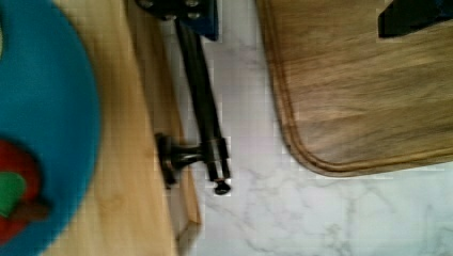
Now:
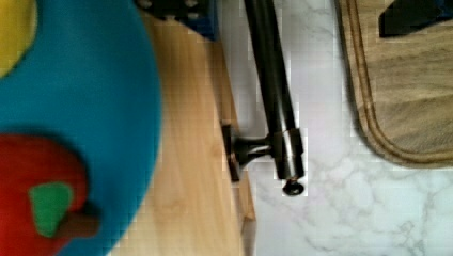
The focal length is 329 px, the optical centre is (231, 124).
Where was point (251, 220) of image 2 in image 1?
[196, 223]
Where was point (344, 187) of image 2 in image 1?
[278, 194]
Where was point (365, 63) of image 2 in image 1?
[287, 89]
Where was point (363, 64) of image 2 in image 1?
[286, 90]
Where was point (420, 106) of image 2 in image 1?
[333, 123]
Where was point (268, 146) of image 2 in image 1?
[200, 154]
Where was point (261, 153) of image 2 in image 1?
[194, 159]
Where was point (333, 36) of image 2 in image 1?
[263, 68]
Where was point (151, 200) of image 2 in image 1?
[95, 193]
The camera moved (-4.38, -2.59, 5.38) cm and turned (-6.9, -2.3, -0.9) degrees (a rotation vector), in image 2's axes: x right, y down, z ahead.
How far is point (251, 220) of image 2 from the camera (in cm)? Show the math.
Same point in image 1: (196, 223)
Lens distortion: small
Without the rotation = (196, 223) rotated by (6.9, 2.3, 0.9) degrees = (209, 180)
Disparity in x = 209 - 251 = -42 px
Pixels from centre = 209 - 231 = -22 px
Depth = (focal length · move right - pixels from centre · move ahead) / disparity = (329 · (-4.38) - (-22) · 5.38) / (-42) = (-1441.02 - (-118.36)) / (-42) = -1322.66 / (-42) = 31.5 cm
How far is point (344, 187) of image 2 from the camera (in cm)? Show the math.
Same point in image 1: (278, 194)
Lens distortion: small
Without the rotation = (278, 194) rotated by (6.9, 2.3, 0.9) degrees = (290, 155)
Disparity in x = 290 - 344 = -54 px
Pixels from centre = 290 - 231 = 59 px
Depth = (focal length · move right - pixels from centre · move ahead) / disparity = (329 · (-4.38) - 59 · 5.38) / (-54) = (-1441.02 - 317.42) / (-54) = -1758.44 / (-54) = 32.6 cm
